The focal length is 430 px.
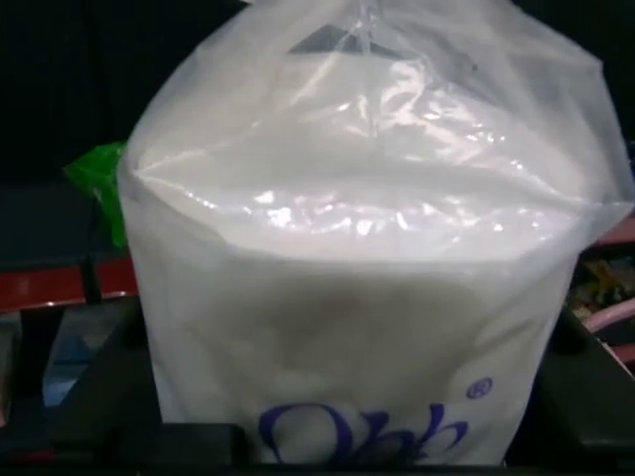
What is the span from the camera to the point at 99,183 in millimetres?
369

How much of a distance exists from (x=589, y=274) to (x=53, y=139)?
3.623ft

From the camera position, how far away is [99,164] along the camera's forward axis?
1.232 ft

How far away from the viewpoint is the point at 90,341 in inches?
28.38

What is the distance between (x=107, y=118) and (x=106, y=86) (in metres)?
0.046

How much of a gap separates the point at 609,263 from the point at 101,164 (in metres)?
1.114

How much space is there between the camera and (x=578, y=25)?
70.6 cm

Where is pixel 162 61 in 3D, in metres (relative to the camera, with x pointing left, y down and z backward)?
(0.207, -0.235, -0.569)

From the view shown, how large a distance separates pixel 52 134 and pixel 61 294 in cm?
29.2

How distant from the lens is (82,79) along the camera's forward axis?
0.559m

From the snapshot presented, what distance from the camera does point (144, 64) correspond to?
0.566 meters

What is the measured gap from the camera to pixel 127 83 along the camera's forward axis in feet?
1.893

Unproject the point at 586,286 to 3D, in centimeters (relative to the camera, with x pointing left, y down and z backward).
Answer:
(-60.1, 10.8, -99.1)

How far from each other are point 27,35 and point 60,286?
0.327 metres

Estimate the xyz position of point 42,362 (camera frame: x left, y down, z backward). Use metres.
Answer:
(0.466, 0.212, -0.717)

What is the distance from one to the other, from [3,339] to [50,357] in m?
0.091

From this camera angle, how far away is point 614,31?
0.728m

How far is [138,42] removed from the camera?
0.548 meters
